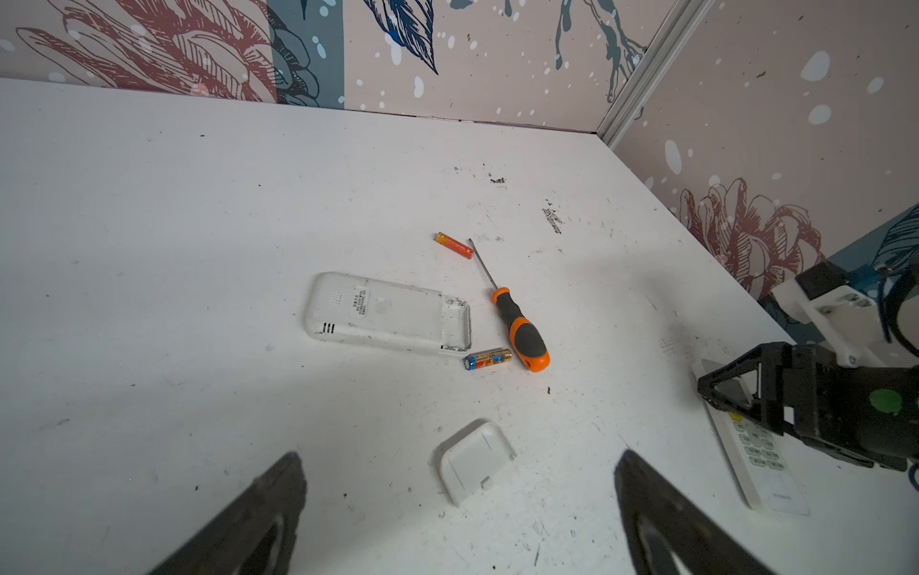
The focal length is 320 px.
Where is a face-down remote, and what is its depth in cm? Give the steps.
Location: (382, 314)
Opposite edges: (306, 303), (470, 325)
Span in the image = √((470 − 306)² + (325 − 303)²) = 165 px
Real span ≈ 13.6 cm
Distance from the camera = focal length × real span / span in the image = 320 × 13.6 / 165 = 26.4 cm
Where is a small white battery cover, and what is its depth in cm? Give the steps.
Location: (476, 460)
Opposite edges: (442, 482), (503, 434)
Span in the image = √((503 − 442)² + (482 − 434)²) = 78 px
Real span ≈ 5.4 cm
Distance from the camera = focal length × real span / span in the image = 320 × 5.4 / 78 = 22.2 cm
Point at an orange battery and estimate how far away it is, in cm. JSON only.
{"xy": [453, 244], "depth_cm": 34.3}
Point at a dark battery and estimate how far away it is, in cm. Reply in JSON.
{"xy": [487, 360], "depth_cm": 27.2}
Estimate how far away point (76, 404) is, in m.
0.183
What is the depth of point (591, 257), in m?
0.421
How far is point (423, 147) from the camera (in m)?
0.451
